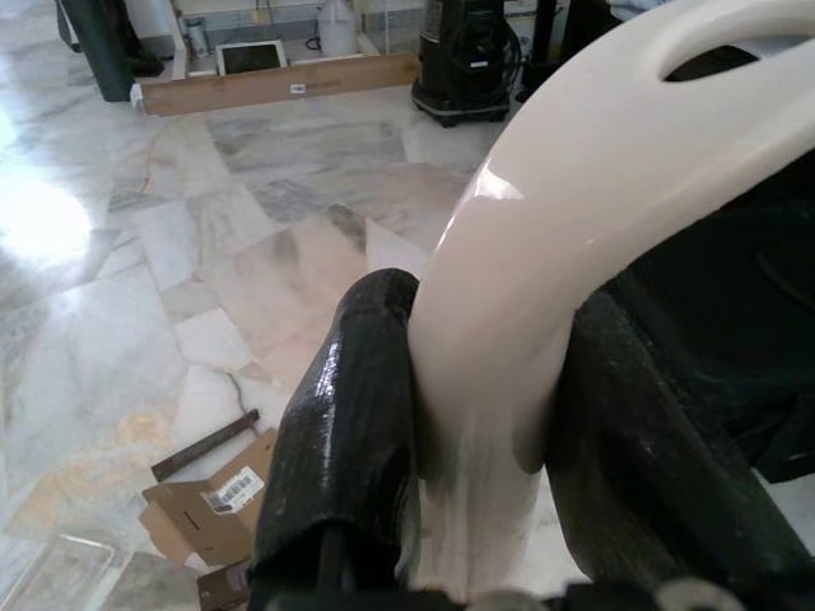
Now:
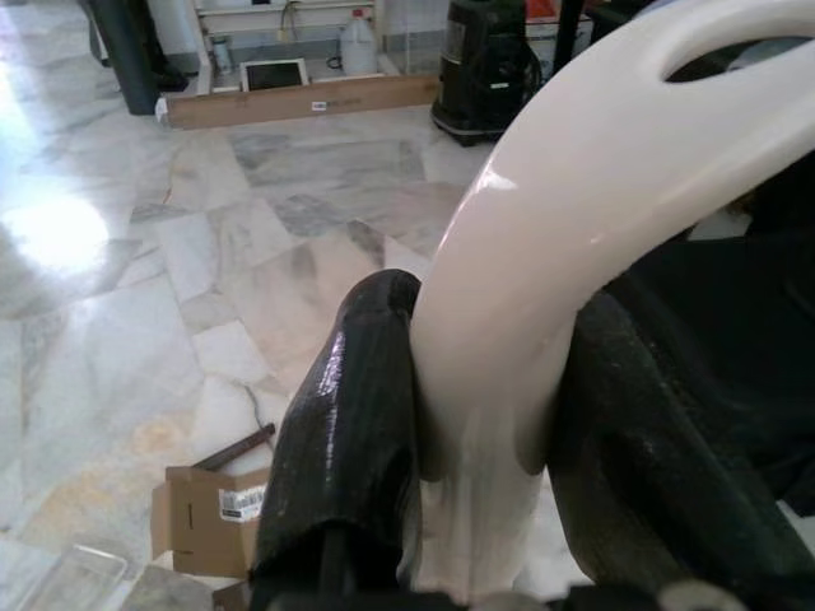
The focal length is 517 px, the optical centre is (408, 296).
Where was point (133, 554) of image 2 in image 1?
[120, 542]
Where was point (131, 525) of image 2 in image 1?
[118, 513]
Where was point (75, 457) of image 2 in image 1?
[59, 449]
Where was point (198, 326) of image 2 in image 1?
[179, 315]
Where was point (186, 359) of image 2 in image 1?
[168, 348]
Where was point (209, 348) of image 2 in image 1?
[191, 336]
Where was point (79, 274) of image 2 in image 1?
[58, 265]
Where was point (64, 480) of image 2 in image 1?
[49, 472]
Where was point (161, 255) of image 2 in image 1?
[140, 244]
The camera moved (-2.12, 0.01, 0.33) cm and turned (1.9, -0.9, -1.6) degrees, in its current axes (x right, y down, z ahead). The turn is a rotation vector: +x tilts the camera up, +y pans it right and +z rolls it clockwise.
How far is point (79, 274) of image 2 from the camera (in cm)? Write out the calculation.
Match in image 1: (58, 265)
Lens distortion: small
Corrected for the turn = (58, 265) rotated by (-1.9, 0.9, 1.6) degrees = (71, 273)
Parallax in x = 71 − 79 = -8 px, too small to triangulate
Depth by eye ≈ 123.1 cm
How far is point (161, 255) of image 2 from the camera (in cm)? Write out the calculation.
Match in image 1: (140, 244)
Lens distortion: small
Corrected for the turn = (140, 244) rotated by (-1.9, 0.9, 1.6) degrees = (152, 254)
Parallax in x = 152 − 161 = -9 px, too small to triangulate
Depth by eye ≈ 128.3 cm
